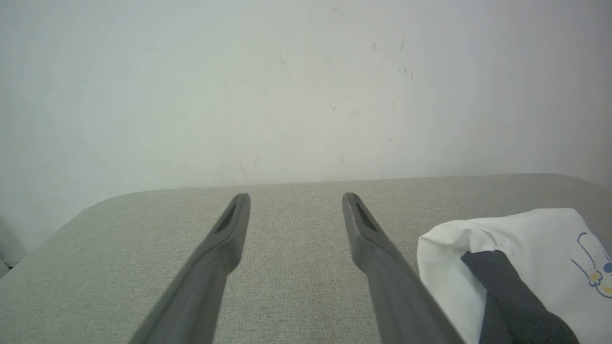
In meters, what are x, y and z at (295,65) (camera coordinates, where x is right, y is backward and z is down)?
(-0.017, -0.506, -0.218)

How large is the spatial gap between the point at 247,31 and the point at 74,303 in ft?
1.621

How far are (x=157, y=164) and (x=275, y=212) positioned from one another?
0.397m

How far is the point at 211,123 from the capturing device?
21.70 inches

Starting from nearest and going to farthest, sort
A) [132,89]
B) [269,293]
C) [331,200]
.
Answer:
1. [269,293]
2. [331,200]
3. [132,89]

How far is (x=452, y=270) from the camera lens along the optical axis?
19.7cm

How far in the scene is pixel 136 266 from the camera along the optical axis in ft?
0.900

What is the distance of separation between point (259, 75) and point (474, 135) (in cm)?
56.7

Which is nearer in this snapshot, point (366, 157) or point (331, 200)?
point (331, 200)

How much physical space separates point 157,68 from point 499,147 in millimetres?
873

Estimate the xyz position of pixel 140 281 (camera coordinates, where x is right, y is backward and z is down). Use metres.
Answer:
(-0.179, -0.254, 0.126)

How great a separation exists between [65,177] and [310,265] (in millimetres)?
712

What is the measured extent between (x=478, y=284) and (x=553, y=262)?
0.072 metres

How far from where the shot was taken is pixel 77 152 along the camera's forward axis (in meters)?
0.559

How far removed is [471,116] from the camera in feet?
1.929

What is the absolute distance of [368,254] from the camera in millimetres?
75

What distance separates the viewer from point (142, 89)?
0.505m

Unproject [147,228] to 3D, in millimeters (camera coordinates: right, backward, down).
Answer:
(-233, -348, 92)

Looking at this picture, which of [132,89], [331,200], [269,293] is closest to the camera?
[269,293]

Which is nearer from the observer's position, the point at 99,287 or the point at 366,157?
the point at 99,287

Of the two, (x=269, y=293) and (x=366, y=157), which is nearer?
(x=269, y=293)

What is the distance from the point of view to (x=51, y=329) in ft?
0.674

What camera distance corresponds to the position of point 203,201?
41.8cm
